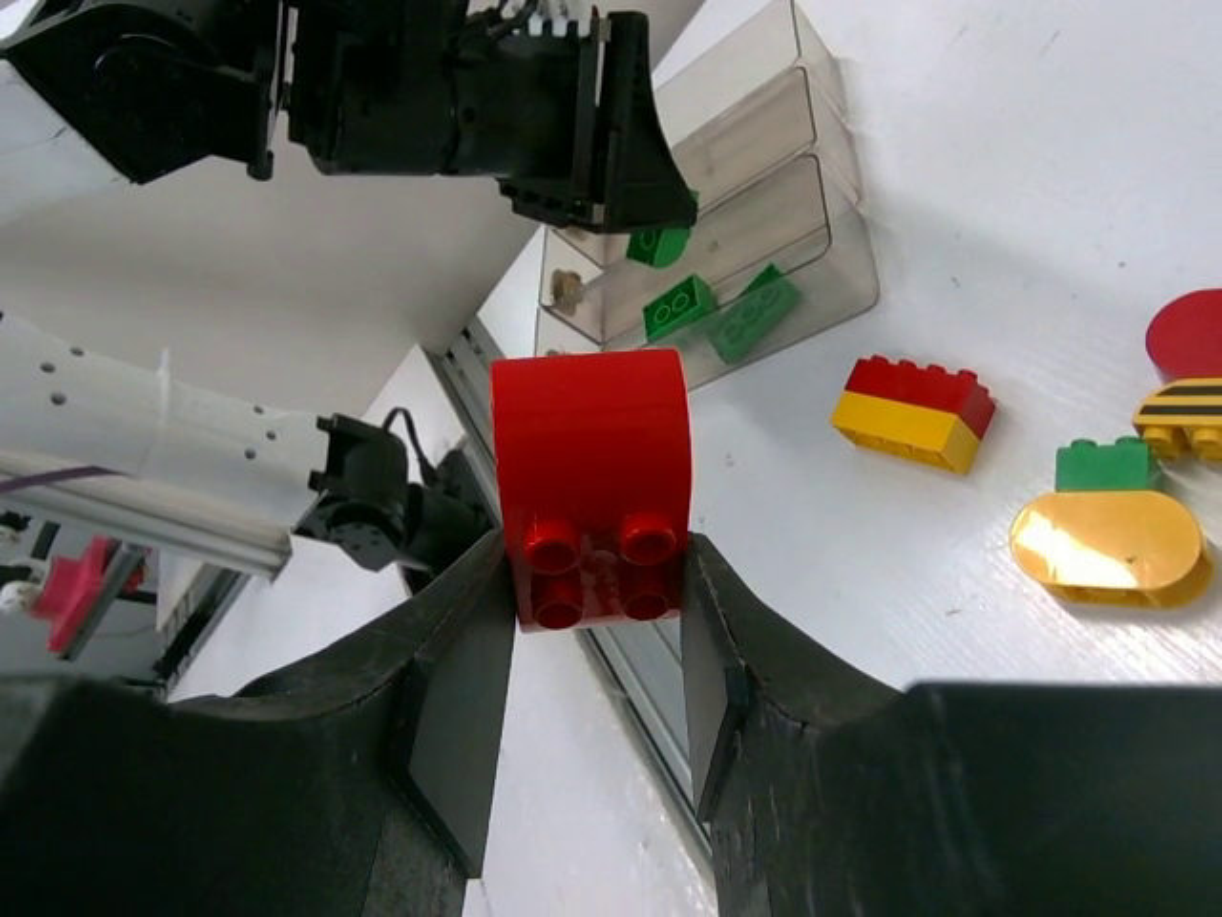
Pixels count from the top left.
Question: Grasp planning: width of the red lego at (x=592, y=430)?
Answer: Approx. 3.1 centimeters

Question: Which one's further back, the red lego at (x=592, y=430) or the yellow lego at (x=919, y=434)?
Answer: The yellow lego

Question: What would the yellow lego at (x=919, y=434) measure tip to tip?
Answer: Approx. 6.8 centimeters

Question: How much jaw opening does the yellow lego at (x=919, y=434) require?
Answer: Approx. 2.5 centimeters

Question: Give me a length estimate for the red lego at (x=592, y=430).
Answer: Approx. 4.9 centimeters

